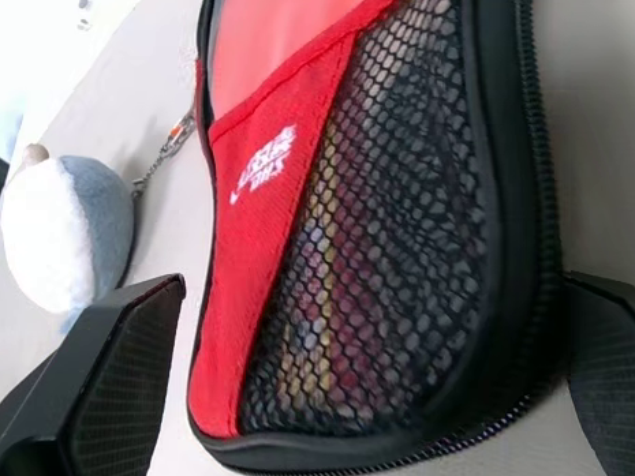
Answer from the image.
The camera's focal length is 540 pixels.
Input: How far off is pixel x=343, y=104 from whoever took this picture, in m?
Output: It's roughly 0.128 m from the lens.
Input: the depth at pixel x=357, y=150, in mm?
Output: Maybe 119 mm.
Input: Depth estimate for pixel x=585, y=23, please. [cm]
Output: Estimated at 11.3 cm.
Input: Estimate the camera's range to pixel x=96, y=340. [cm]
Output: That's 7.1 cm.
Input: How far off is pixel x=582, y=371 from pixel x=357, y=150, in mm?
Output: The distance is about 62 mm.
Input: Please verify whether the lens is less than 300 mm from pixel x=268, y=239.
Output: yes
